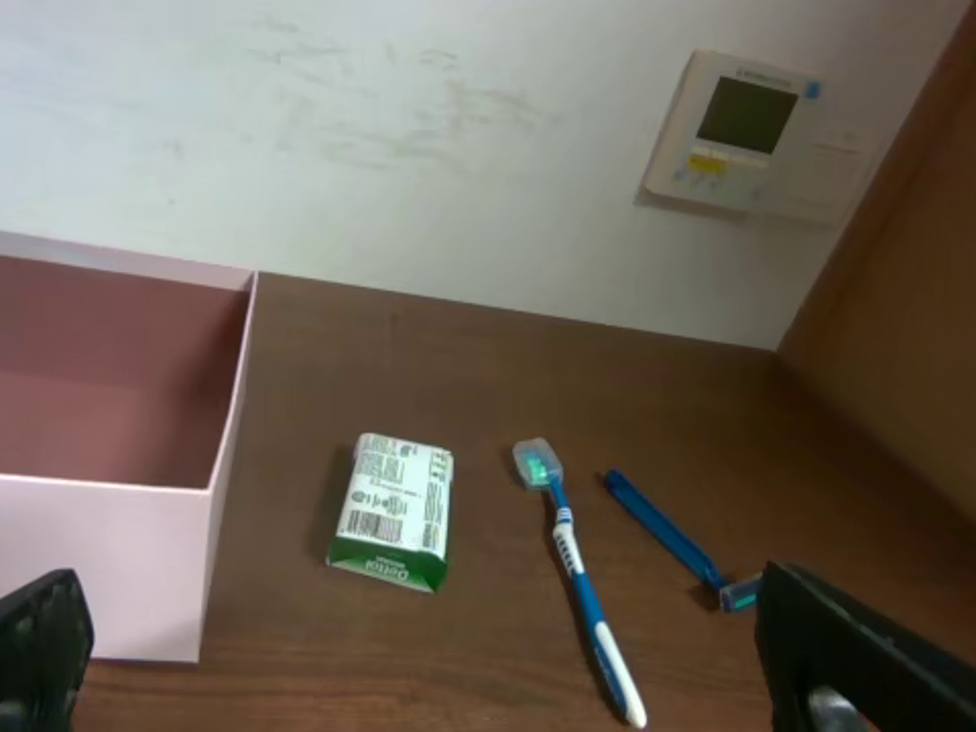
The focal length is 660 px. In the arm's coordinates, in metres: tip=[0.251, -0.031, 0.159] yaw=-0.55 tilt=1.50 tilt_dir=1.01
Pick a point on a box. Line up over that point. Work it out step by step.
Box: pixel (78, 486)
Spot straight below the gripper: below the picture
Error right in the picture ≈ -0.090 m
Error up in the picture ≈ 0.096 m
Picture right, in the arm's axes = (cos(yaw), sin(yaw)) = (cos(-0.55), sin(-0.55)) = (0.853, -0.523)
Picture up, in the arm's axes = (-sin(yaw), cos(yaw)) = (0.523, 0.853)
Move = error right × picture right + error up × picture up = -0.090 × (0.853, -0.523) + 0.096 × (0.523, 0.853) = (-0.027, 0.129) m
New position = tip + move = (0.251, -0.031) + (-0.027, 0.129) = (0.224, 0.098) m
Length of the move = √((-0.027)² + 0.129²) = 0.132 m
Lined up before moving (within 0.02 m)? 0.132 ≥ 0.02, so no
